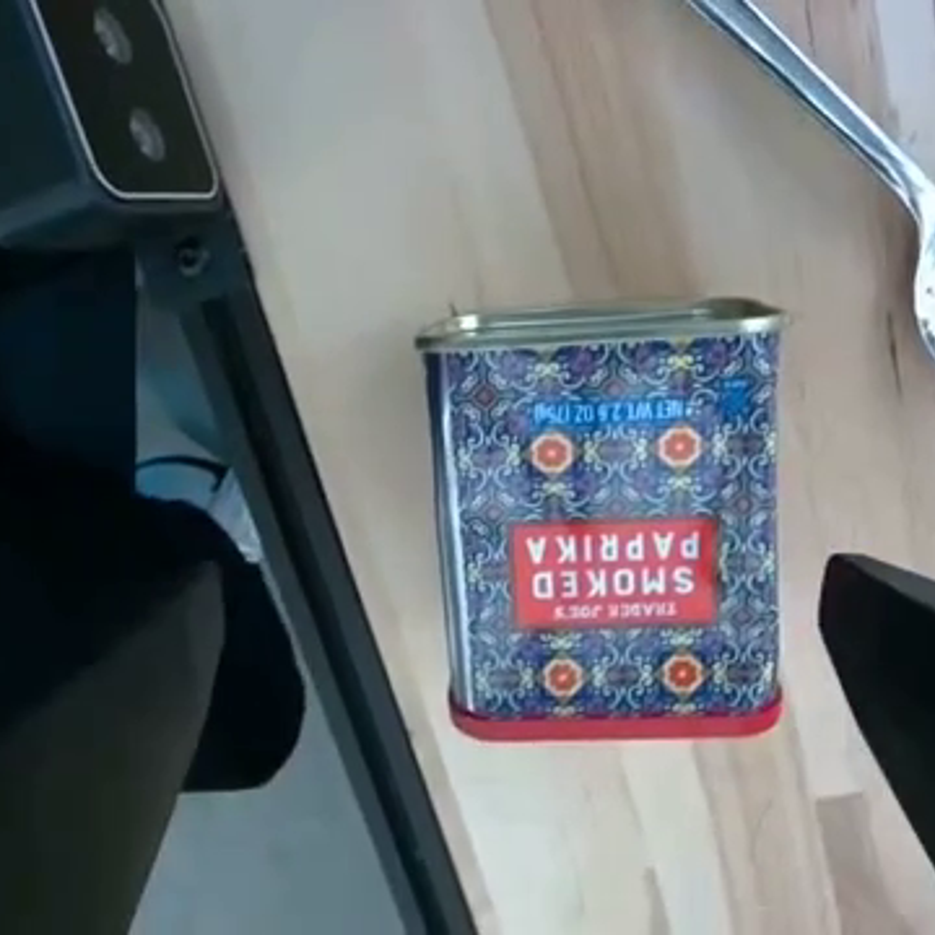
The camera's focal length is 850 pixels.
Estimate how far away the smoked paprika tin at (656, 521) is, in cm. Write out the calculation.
Physical span ≈ 6.0 cm
Edges: (441, 534), (775, 514)
Apparent span = √((775 − 441)² + (534 − 514)²) = 335 px
Depth = focal length × physical span / apparent span = 850 × 6.0 / 335 = 15.2 cm
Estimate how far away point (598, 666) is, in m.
0.161
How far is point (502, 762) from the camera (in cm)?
22.3
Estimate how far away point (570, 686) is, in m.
0.162
